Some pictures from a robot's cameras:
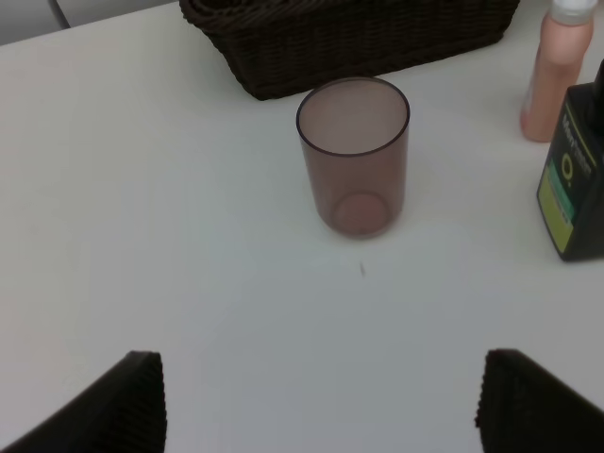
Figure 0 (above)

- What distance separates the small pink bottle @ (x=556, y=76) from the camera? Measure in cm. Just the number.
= 38.2
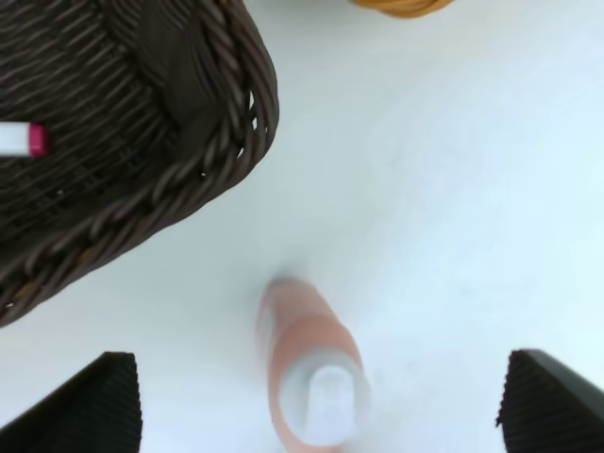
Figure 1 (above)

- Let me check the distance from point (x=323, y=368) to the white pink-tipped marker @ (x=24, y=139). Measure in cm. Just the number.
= 16.1
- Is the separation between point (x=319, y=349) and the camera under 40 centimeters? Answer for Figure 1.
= yep
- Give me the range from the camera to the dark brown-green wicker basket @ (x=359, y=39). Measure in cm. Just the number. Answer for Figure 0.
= 45.2
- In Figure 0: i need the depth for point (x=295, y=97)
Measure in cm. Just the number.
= 48.7
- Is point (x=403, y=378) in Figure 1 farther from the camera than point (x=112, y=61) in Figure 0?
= nope
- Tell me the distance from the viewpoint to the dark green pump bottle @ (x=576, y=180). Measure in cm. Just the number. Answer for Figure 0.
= 32.2
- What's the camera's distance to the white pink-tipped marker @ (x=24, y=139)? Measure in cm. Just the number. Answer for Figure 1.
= 24.0
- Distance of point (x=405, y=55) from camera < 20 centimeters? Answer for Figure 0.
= nope
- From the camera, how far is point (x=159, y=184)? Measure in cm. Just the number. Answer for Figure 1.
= 16.7
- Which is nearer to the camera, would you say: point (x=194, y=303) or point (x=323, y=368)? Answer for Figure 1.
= point (x=323, y=368)
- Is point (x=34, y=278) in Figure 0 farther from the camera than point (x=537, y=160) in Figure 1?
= yep
